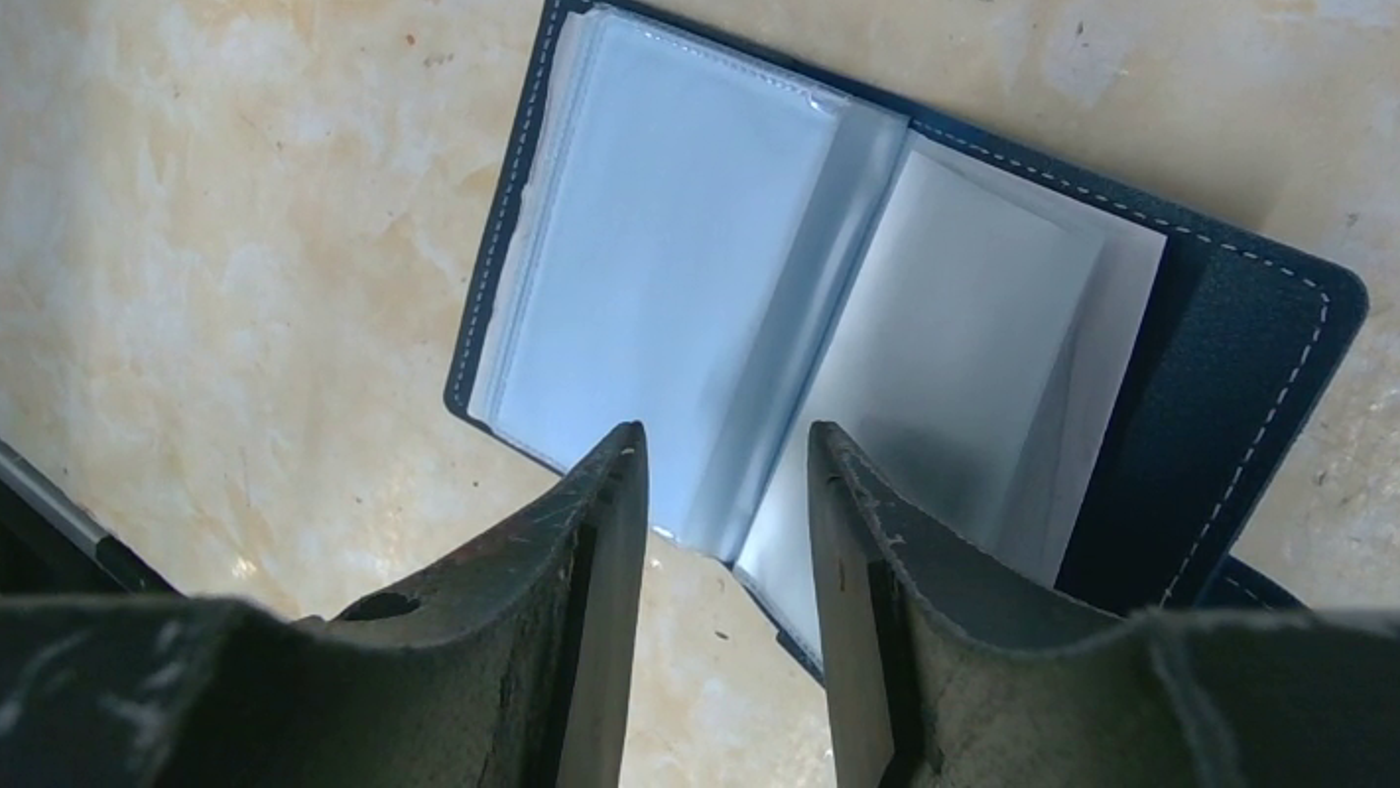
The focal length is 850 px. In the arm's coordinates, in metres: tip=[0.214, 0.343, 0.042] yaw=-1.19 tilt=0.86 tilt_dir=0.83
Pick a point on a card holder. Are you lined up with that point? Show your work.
Card holder: pixel (1251, 320)
Where the gripper would land if lowered vertically: (772, 417)
Error right in the picture ≈ 0.079 m
Error up in the picture ≈ 0.023 m
Picture right, in the arm's axes = (cos(yaw), sin(yaw)) = (cos(-1.19), sin(-1.19)) = (0.372, -0.928)
Picture up, in the arm's axes = (-sin(yaw), cos(yaw)) = (0.928, 0.372)
Move = error right * picture right + error up * picture up = 0.079 * (0.372, -0.928) + 0.023 * (0.928, 0.372) = (0.051, -0.065) m
Target = tip + move = (0.214, 0.343) + (0.051, -0.065) = (0.265, 0.278) m
Distance to move = sqrt(0.051^2 + (-0.065)^2) = 0.083 m
Lined up (within 0.02 m)? 0.083 >= 0.02, so no
